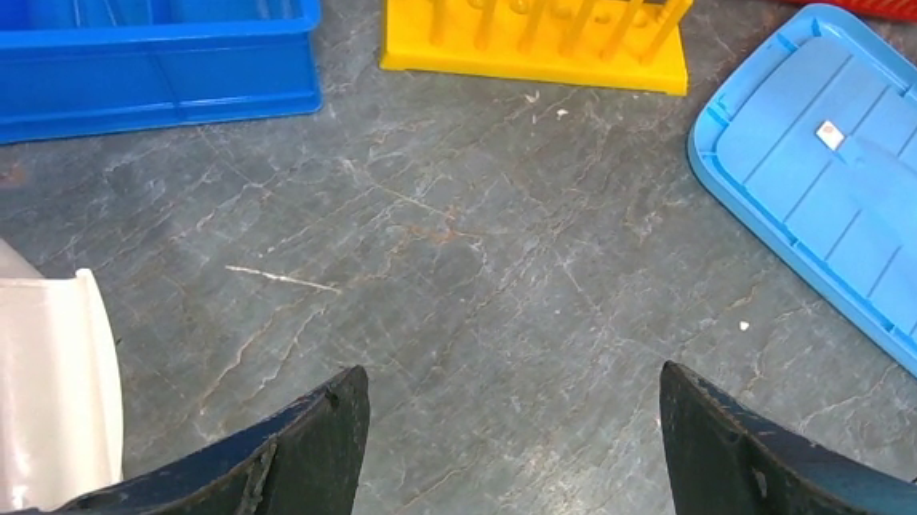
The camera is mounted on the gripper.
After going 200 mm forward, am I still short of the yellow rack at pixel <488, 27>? Yep.
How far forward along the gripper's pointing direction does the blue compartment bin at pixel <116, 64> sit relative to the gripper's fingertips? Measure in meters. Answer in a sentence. The approach depth from the fingertips to the blue compartment bin at pixel <116, 64> is about 0.233 m.
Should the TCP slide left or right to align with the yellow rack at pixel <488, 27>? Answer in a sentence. In the photo, the yellow rack at pixel <488, 27> is found to the left of the gripper.
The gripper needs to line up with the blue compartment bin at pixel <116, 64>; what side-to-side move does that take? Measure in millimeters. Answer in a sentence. Seen from the wrist camera, the blue compartment bin at pixel <116, 64> is offset from the fingertips by 215 mm left.
